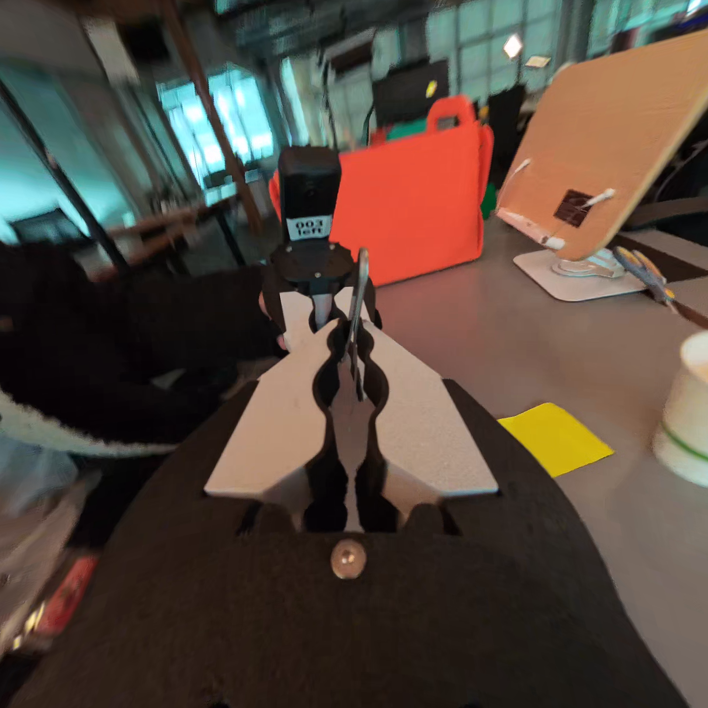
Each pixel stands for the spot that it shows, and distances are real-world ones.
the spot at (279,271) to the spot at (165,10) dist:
6243 millimetres
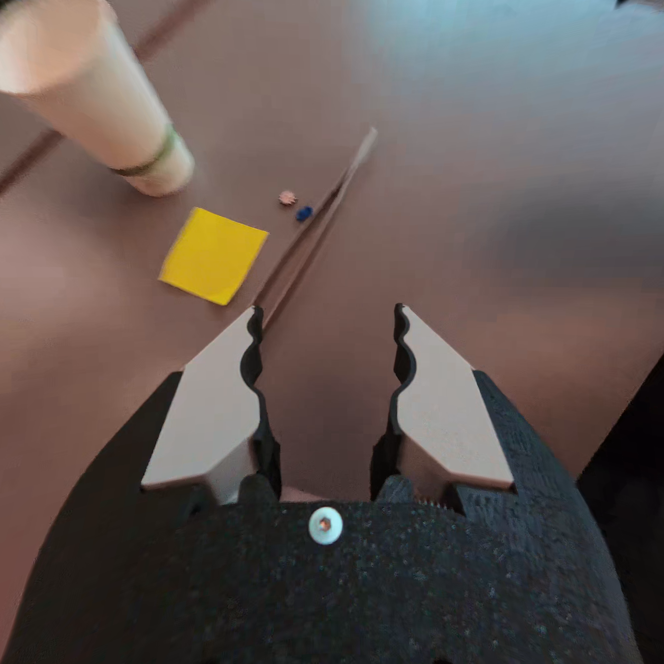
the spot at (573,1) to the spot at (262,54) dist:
309 millimetres
